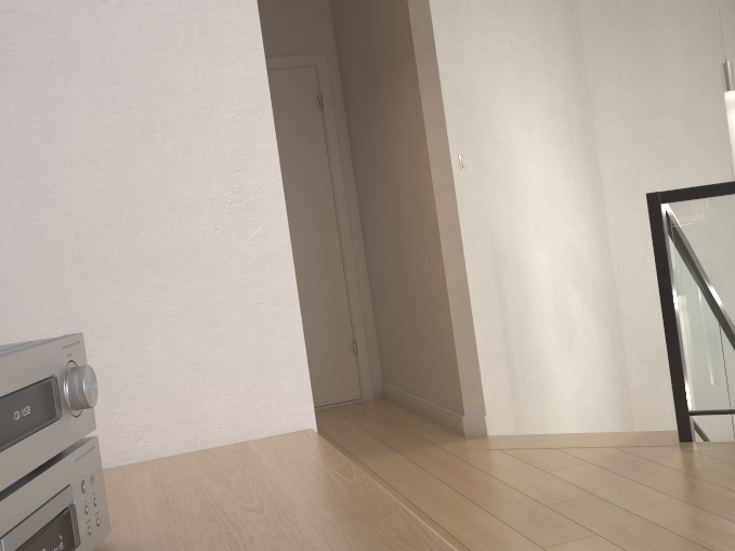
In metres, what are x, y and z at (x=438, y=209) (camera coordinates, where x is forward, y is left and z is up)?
(4.43, -0.33, 0.31)

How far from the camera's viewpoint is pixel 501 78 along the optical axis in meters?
4.99

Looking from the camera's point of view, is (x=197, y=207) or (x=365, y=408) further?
(x=365, y=408)

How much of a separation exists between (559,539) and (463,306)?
66.0 inches

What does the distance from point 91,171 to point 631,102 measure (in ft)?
18.8

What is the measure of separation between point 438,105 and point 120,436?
3.43 m

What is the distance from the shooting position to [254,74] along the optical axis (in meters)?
1.17

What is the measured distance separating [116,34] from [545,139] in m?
4.54

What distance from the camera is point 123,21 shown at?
1136mm

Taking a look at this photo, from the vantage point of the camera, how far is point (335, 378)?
19.3 ft

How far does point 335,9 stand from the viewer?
5762 millimetres

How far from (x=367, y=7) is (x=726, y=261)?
243cm

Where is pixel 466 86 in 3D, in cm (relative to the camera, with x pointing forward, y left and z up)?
(459, -48, 92)

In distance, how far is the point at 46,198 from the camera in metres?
1.12

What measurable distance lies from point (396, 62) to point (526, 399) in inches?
71.3

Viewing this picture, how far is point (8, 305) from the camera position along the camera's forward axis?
3.64 ft

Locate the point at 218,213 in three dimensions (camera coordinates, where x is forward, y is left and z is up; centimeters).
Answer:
(116, 18, 7)

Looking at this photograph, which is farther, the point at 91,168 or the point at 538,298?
the point at 538,298

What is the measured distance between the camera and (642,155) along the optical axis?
6.37m

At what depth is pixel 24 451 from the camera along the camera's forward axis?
2.19ft

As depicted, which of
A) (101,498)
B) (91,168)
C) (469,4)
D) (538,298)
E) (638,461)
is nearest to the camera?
(101,498)

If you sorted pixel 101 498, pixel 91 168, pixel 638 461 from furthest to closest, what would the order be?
1. pixel 638 461
2. pixel 91 168
3. pixel 101 498

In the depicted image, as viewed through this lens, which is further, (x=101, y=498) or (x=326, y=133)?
(x=326, y=133)
